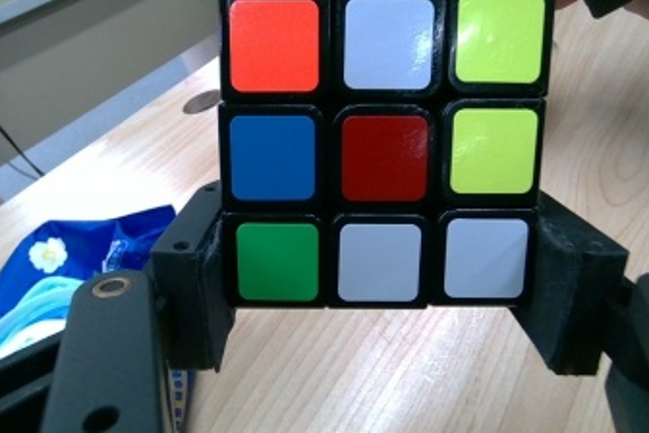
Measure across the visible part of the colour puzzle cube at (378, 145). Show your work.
Actual span ≈ 6.0 cm
Edges: (221, 145), (539, 145)
Span in pixels = 539 - 221 = 318 px
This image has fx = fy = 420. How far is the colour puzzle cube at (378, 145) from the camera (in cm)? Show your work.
Distance from the camera = focal length × actual span / span in pixels = 420 × 6.0 / 318 = 7.9 cm
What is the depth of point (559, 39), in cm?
35.3
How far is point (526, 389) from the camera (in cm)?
16.6
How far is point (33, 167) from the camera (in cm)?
135.0
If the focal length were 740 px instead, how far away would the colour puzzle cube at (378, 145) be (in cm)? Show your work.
Distance from the camera = focal length × actual span / span in pixels = 740 × 6.0 / 318 = 14.0 cm
